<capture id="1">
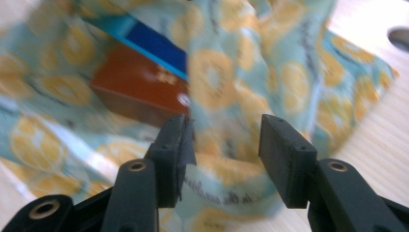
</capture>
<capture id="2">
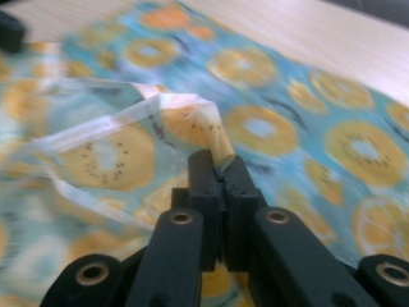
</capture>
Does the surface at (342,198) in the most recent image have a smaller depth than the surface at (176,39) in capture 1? Yep.
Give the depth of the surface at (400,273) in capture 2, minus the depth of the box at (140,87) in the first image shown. -122 mm.
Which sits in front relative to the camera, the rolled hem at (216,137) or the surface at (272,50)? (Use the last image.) The rolled hem at (216,137).
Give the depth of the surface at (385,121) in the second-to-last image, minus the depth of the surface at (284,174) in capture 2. 62 mm.
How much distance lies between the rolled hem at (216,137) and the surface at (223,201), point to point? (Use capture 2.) 36 mm.
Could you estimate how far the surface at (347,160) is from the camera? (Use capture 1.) 195 mm.
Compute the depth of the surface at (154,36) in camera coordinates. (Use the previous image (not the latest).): 204 mm.
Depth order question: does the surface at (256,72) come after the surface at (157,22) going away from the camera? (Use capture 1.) Nope.
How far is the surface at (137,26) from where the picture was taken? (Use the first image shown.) 209 mm.
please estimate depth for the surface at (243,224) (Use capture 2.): 78 mm.
